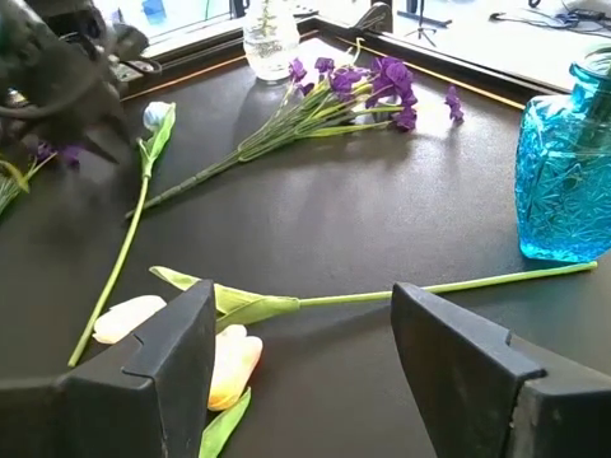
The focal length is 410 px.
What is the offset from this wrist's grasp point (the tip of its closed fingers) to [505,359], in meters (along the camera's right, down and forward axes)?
(0.028, 0.002, -0.041)

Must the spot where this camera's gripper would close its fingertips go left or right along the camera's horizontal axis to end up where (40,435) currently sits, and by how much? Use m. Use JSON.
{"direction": "left", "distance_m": 0.027}

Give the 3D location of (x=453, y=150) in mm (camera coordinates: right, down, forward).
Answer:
(140, -74, 402)

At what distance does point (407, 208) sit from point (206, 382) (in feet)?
0.933

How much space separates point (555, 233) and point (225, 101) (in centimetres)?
41.1

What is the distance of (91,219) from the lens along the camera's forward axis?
38.1 centimetres

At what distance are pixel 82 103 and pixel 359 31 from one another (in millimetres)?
445

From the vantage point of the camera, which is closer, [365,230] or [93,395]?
[93,395]

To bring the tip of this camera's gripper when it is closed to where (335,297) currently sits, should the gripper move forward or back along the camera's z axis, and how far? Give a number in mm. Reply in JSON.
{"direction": "forward", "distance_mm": 172}

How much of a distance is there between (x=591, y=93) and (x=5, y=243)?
0.458 m

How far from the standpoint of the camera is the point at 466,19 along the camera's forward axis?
3093 mm

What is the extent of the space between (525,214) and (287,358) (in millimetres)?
177

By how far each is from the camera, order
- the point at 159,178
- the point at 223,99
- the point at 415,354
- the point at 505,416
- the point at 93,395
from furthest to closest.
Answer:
the point at 223,99, the point at 159,178, the point at 415,354, the point at 505,416, the point at 93,395

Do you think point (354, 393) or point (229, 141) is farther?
point (229, 141)

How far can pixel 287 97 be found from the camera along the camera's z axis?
0.520 meters

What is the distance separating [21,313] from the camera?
0.993 ft

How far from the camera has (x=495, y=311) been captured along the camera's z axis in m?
0.268

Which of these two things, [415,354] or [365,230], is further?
[365,230]

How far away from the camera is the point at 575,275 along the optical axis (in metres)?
0.283

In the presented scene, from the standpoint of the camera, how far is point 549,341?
0.250 meters

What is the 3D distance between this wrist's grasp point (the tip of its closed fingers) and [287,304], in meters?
0.167

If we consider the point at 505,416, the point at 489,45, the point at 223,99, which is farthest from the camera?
the point at 489,45

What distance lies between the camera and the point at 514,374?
0.064m

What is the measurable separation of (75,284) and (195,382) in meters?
0.291

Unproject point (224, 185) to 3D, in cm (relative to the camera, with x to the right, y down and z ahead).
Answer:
(-7.9, -4.3, 39.9)

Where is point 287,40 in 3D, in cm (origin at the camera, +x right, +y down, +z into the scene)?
(-2.5, -25.0, 54.5)

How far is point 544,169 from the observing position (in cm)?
24.3
